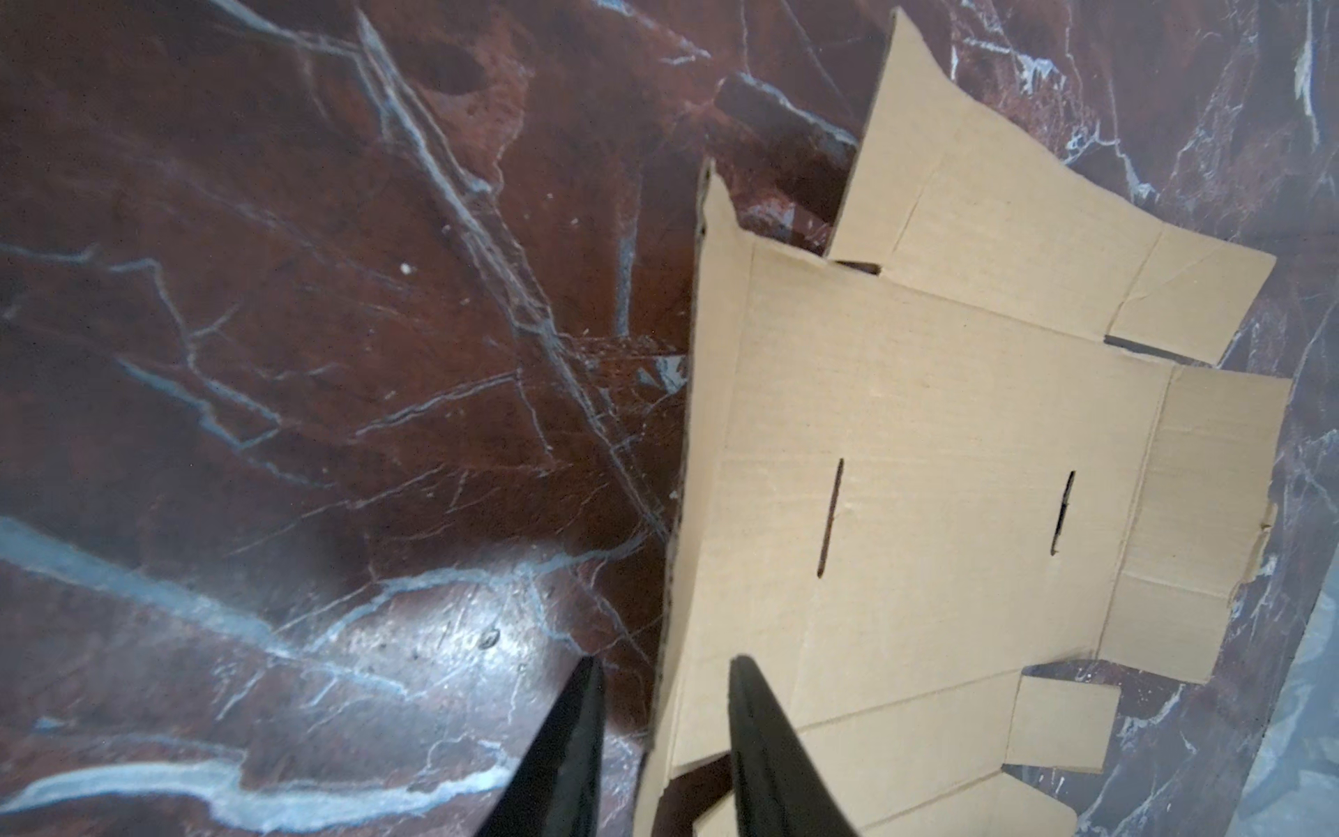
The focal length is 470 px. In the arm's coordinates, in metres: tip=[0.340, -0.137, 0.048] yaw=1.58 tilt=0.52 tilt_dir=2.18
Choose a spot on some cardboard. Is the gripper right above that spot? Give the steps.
Cardboard: at (1043, 518)
Going straight down, the gripper lands at: (600, 589)
Error right in the image ≈ 0.206 m
Error up in the image ≈ -0.014 m (measured in the arm's xy plane; from this camera angle, the point appears above the landing spot)
Image right, in the arm's axes = (cos(yaw), sin(yaw)) = (cos(1.58), sin(1.58)) = (-0.009, 1.000)
Image up, in the arm's axes = (-sin(yaw), cos(yaw)) = (-1.000, -0.009)
Move = error right × image right + error up × image up = 0.206 × (-0.009, 1.000) + (-0.014) × (-1.000, -0.009) = (0.012, 0.206) m
Goal = tip + move = (0.340, -0.137) + (0.012, 0.206) = (0.352, 0.069) m
Distance to move = √(0.012² + 0.206²) = 0.206 m
Lined up (within 0.02 m)? 0.206 ≥ 0.02, so no
